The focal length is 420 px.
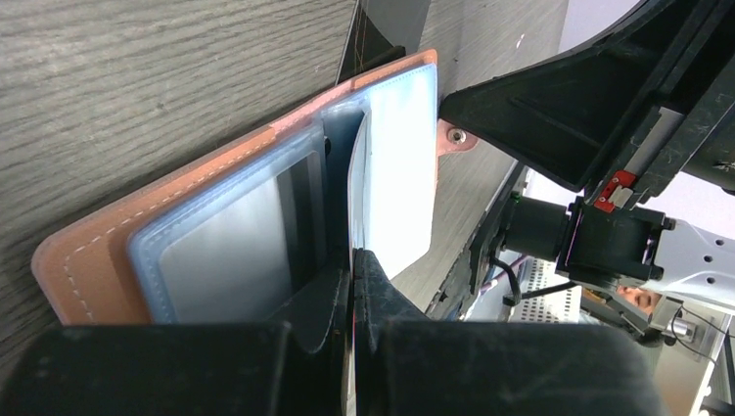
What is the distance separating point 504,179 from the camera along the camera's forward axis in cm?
47.1

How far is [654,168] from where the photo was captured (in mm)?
173

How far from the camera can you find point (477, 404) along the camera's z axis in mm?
31

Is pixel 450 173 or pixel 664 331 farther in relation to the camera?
pixel 664 331

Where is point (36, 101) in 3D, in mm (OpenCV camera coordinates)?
(-52, -17, 64)

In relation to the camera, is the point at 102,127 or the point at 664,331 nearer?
the point at 102,127

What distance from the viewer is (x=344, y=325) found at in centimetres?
8.9

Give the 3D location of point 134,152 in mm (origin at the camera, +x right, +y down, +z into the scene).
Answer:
(-46, -11, 81)

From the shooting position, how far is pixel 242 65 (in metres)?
0.099

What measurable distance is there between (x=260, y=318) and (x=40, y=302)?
57mm

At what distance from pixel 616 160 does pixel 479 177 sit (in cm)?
17.5

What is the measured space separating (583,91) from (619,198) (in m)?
0.050

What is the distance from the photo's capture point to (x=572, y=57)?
18.6cm

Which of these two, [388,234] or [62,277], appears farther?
[388,234]

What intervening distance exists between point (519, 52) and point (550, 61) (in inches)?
7.78

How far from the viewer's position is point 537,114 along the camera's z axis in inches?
7.98

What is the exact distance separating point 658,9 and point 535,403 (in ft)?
0.615

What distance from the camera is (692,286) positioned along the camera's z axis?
373 millimetres

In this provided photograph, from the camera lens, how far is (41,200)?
0.069 metres

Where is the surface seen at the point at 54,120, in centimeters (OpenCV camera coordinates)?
(-5.1, -1.4, 6.7)

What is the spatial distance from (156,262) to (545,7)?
0.470 metres

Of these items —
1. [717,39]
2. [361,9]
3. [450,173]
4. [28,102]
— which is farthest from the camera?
[450,173]

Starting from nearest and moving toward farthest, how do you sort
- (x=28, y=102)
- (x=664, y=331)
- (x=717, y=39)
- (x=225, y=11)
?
(x=28, y=102)
(x=225, y=11)
(x=717, y=39)
(x=664, y=331)
